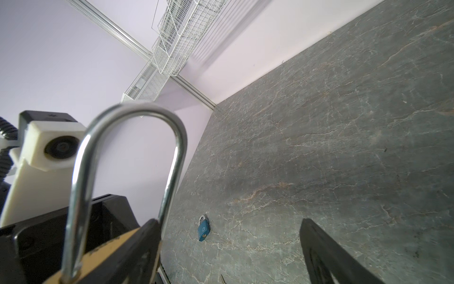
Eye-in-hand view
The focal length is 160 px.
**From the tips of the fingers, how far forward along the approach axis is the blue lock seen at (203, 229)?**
21.8cm.

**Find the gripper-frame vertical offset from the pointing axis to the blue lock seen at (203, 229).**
Down by 31.7cm.

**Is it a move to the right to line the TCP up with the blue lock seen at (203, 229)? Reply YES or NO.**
NO.

